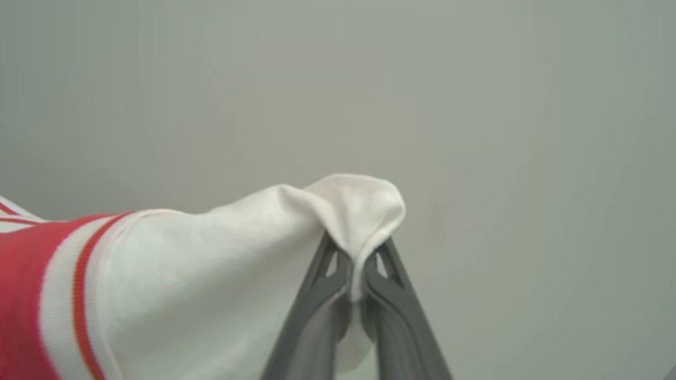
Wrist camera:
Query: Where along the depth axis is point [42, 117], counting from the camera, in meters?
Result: The estimated depth of point [42, 117] from the camera is 0.383 meters.
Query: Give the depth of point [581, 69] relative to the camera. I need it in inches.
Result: The camera is separated from point [581, 69] by 12.5 inches.
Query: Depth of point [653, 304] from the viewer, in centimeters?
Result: Point [653, 304] is at a depth of 37.2 centimeters.
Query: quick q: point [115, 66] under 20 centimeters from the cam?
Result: no
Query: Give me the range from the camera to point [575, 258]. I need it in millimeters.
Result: Point [575, 258] is at a depth of 365 millimeters.
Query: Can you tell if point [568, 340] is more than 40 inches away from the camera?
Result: no
